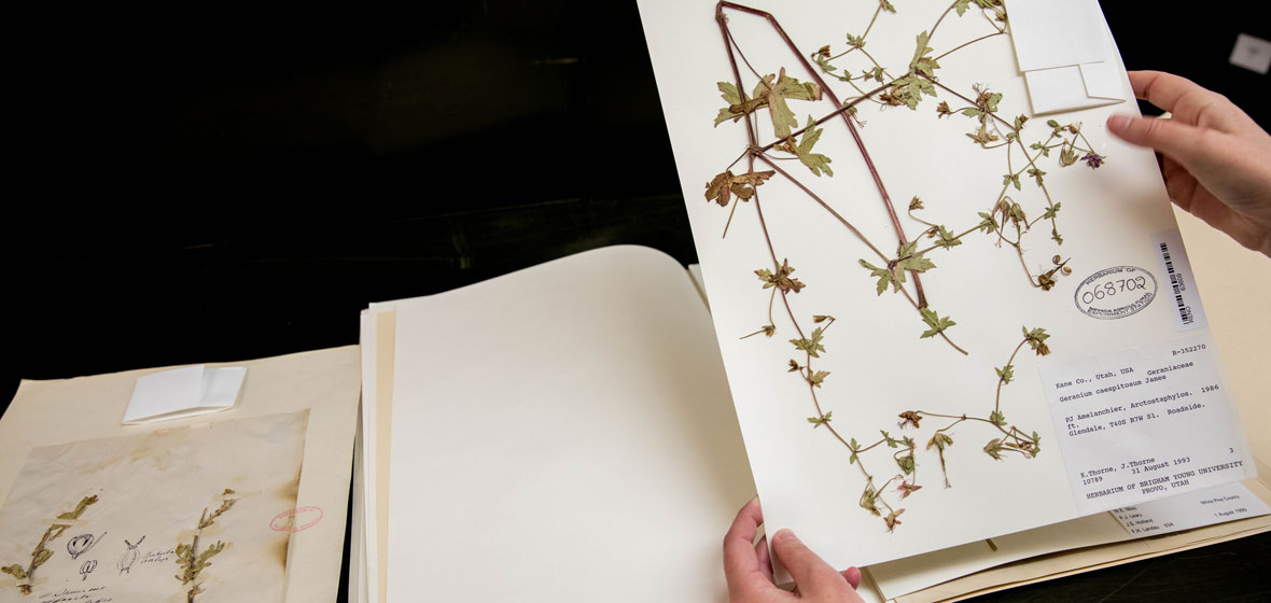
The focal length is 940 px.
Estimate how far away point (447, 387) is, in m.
0.669
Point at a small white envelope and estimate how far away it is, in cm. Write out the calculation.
Location: (183, 394)
Opposite edges: (124, 411), (246, 375)
Span in the image = √((246 - 124)² + (411 - 375)²) = 127 px
Physical span ≈ 9.1 cm
Depth = focal length · physical span / span in the image = 940 · 9.1 / 127 = 67.4 cm
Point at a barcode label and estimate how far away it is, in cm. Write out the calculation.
Location: (1179, 281)
Opposite edges: (1165, 232), (1193, 327)
Span in the image = √((1193 - 1165)² + (327 - 232)²) = 99 px
Physical span ≈ 6.0 cm
Depth = focal length · physical span / span in the image = 940 · 6.0 / 99 = 57.0 cm
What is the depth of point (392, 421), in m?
0.650
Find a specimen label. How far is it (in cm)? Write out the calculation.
Location: (1145, 424)
Opposite edges: (1053, 421), (1240, 424)
Span in the image = √((1240 - 1053)² + (424 - 421)²) = 187 px
Physical span ≈ 10.9 cm
Depth = focal length · physical span / span in the image = 940 · 10.9 / 187 = 54.8 cm
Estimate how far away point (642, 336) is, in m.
0.700
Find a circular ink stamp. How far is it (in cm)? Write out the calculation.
Location: (1115, 292)
Opposite edges: (1073, 302), (1156, 283)
Span in the image = √((1156 - 1073)² + (302 - 283)²) = 85 px
Physical span ≈ 5.0 cm
Depth = focal length · physical span / span in the image = 940 · 5.0 / 85 = 55.3 cm
